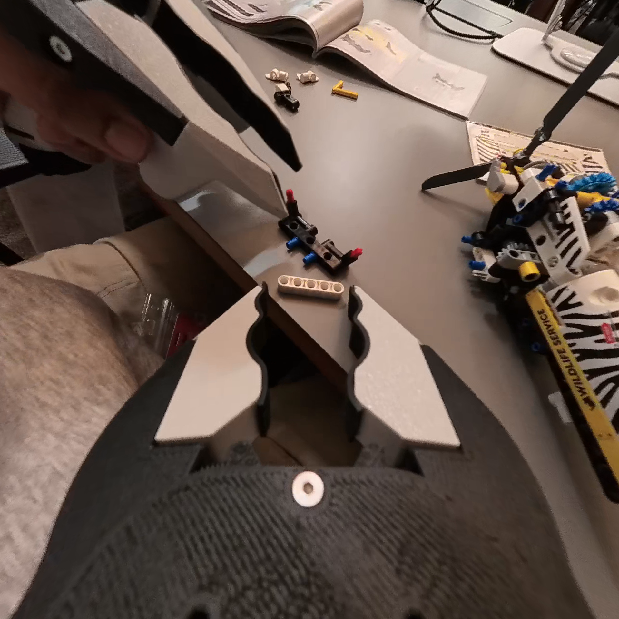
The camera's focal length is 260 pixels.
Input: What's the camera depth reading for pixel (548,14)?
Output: 2.374 metres
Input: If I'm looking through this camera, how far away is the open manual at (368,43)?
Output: 0.309 metres
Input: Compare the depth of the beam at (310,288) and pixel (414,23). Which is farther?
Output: Pixel (414,23)
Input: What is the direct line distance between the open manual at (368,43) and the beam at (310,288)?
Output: 0.345 metres
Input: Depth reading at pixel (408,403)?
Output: 0.071 metres
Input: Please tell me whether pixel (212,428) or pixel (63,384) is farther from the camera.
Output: Pixel (63,384)
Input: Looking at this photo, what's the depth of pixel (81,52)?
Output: 0.081 metres
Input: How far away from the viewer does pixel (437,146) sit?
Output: 0.250 metres
